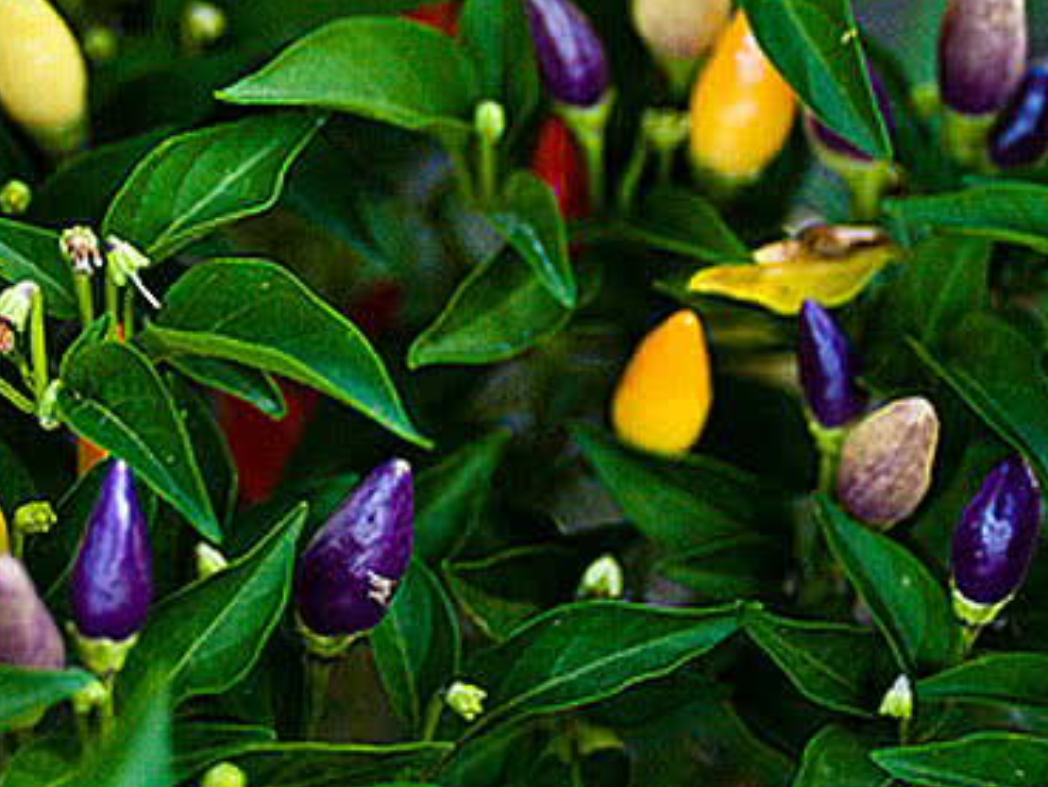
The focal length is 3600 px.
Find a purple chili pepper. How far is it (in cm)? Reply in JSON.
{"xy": [111, 564], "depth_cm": 42.2}
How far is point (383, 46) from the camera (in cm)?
50.2
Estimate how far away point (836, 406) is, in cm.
50.0
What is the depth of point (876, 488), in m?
0.49
